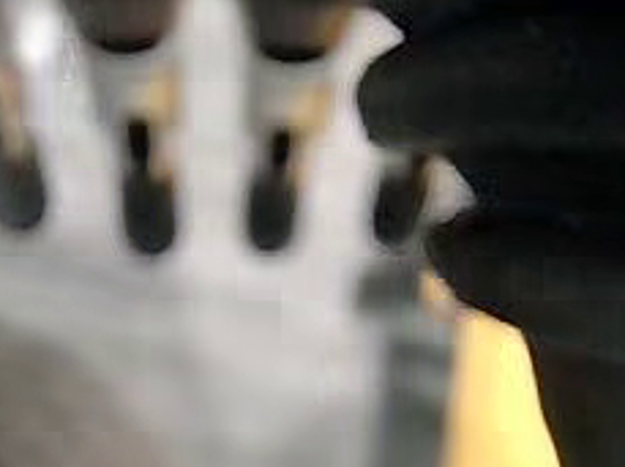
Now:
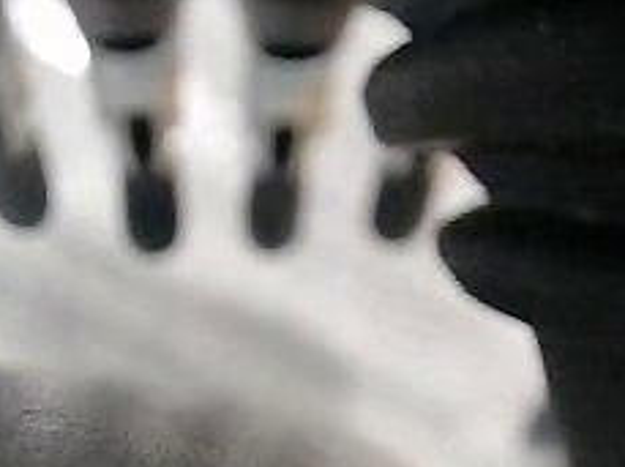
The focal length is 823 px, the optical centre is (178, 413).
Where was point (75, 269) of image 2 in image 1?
out of view
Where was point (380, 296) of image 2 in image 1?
hidden
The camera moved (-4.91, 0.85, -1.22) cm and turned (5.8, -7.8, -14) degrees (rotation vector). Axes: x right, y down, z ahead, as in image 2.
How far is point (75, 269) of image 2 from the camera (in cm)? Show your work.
In image 1: out of view, so can't triangulate
Depth ≈ 60.4 cm
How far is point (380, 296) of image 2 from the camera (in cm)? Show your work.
In image 1: hidden, so can't triangulate
Depth ≈ 68.3 cm
